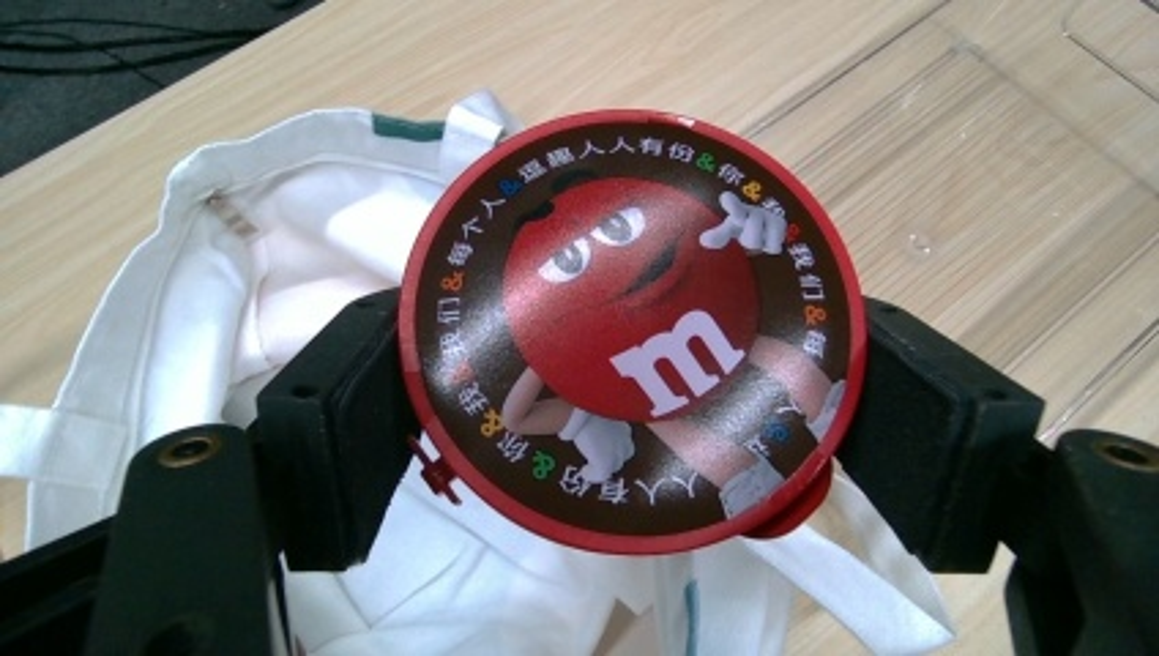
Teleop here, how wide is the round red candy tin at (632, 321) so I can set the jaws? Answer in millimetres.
In reality, the round red candy tin at (632, 321) is 68 mm wide.

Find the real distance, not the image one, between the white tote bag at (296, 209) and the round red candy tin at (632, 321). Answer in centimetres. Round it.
The distance of the white tote bag at (296, 209) from the round red candy tin at (632, 321) is about 26 cm.

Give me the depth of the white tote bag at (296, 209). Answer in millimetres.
In this image, the depth of the white tote bag at (296, 209) is roughly 290 mm.

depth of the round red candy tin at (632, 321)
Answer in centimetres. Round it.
From where the picture was taken, the round red candy tin at (632, 321) is about 9 cm away.

